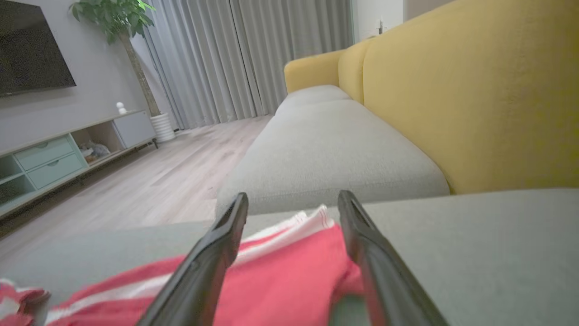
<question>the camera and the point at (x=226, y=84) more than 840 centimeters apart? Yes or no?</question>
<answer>No.</answer>
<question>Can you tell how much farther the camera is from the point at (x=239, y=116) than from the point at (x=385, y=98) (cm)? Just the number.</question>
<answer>274</answer>
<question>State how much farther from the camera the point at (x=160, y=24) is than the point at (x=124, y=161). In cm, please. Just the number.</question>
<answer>56</answer>
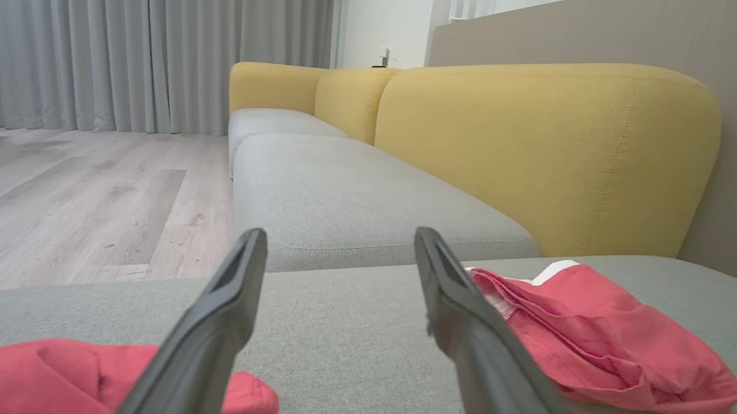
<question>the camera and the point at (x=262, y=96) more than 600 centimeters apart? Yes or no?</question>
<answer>No.</answer>
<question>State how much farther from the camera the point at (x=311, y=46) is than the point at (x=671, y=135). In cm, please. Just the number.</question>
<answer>283</answer>
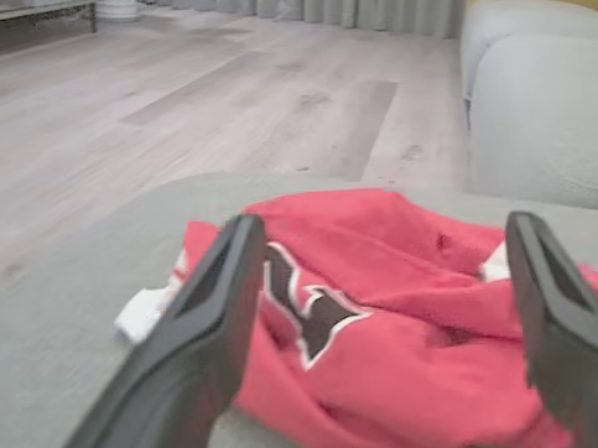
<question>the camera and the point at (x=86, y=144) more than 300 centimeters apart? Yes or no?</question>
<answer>No.</answer>
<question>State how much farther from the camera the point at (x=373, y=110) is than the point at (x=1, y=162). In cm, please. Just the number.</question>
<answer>54</answer>
